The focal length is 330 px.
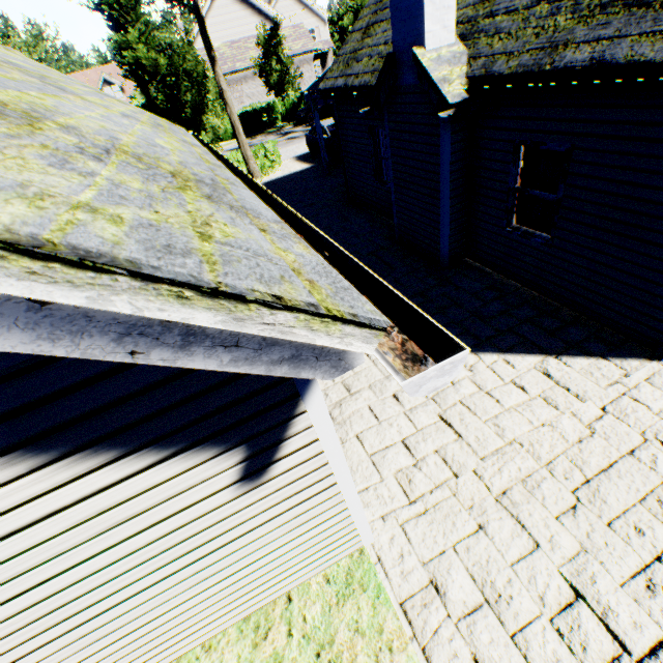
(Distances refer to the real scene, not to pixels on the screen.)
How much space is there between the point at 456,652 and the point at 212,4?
164 feet

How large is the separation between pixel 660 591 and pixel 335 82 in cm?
1200

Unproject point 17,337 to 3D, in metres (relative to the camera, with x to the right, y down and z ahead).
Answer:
(-0.76, 0.01, 0.80)

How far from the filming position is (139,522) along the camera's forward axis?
6.79 ft

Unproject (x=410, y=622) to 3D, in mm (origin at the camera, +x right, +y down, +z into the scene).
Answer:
(755, 2768, 3158)

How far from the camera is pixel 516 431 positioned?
4.35 meters

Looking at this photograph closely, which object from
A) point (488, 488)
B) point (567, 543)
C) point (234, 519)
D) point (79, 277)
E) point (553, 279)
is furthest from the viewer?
point (553, 279)

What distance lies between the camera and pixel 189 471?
2.01 m

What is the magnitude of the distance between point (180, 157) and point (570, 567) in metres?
5.27

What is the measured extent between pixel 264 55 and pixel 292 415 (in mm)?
34769

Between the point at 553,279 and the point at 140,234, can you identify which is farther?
the point at 553,279

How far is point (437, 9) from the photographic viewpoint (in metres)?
5.31

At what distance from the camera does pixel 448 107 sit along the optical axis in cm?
537

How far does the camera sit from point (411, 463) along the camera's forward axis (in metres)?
4.32

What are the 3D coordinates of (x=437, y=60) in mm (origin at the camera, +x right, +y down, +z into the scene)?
(1770, -4517, 5527)

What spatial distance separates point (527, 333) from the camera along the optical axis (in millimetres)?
5590

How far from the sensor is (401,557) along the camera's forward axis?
11.7ft

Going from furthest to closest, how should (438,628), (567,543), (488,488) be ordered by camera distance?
1. (488,488)
2. (567,543)
3. (438,628)

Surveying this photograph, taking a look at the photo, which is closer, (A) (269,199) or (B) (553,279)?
(A) (269,199)

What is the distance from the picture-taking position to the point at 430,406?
16.1 ft

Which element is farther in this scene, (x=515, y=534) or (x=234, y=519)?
(x=515, y=534)

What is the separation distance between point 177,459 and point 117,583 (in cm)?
123

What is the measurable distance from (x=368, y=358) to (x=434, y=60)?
5.13 m
